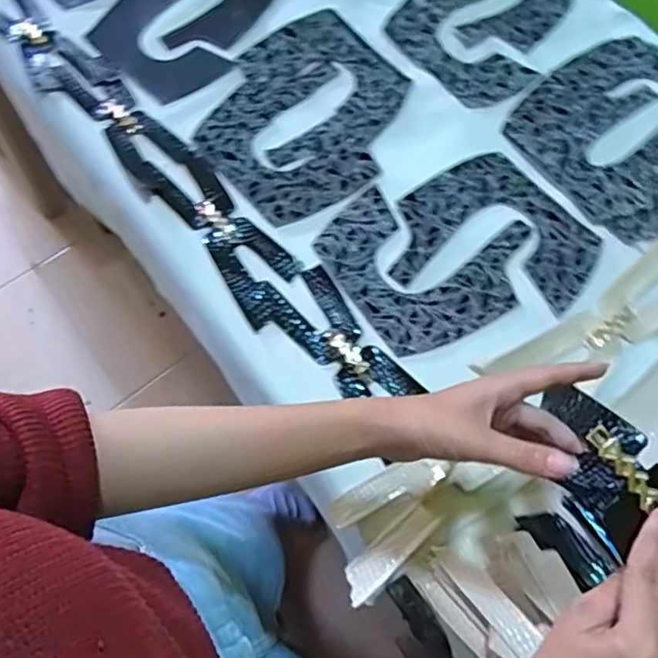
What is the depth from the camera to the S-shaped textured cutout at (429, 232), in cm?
61.5
